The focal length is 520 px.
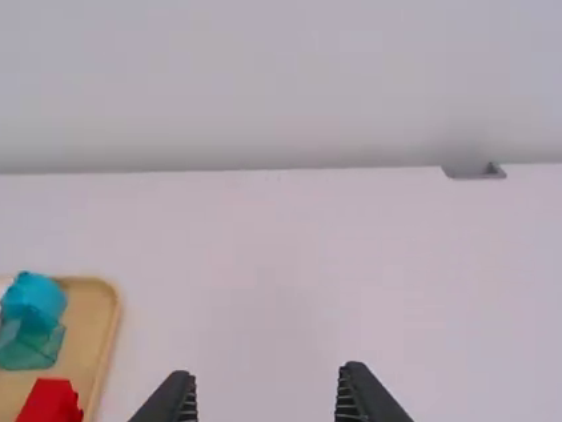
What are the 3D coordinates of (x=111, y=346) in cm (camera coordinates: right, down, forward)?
(-11.8, 9.4, 35.7)

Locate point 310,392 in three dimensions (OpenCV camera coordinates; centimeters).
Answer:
(1.9, 11.5, 33.2)

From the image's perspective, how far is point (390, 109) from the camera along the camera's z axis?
577 mm

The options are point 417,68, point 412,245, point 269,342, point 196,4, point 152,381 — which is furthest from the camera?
point 417,68

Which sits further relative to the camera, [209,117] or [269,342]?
[209,117]

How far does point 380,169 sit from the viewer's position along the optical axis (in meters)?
0.582

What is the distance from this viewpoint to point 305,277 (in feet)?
1.393

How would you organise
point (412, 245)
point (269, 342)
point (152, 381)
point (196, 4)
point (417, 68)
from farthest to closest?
1. point (417, 68)
2. point (196, 4)
3. point (412, 245)
4. point (269, 342)
5. point (152, 381)

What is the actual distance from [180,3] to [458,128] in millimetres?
332

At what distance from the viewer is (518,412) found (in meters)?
0.323

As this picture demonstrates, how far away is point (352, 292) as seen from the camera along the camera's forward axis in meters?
0.411

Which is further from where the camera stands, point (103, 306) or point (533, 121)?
point (533, 121)

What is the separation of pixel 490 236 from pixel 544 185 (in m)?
0.128

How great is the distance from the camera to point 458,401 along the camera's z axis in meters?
0.328

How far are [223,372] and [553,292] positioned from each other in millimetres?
267

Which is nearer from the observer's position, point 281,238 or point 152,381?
point 152,381

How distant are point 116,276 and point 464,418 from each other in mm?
277

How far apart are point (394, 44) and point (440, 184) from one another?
15.3cm

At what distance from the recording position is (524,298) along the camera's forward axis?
407 mm

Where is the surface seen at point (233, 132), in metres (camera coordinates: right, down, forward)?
(-0.053, -0.088, 0.582)

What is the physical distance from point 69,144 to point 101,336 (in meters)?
0.291

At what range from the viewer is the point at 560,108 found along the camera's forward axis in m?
0.586

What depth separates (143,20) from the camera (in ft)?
1.675
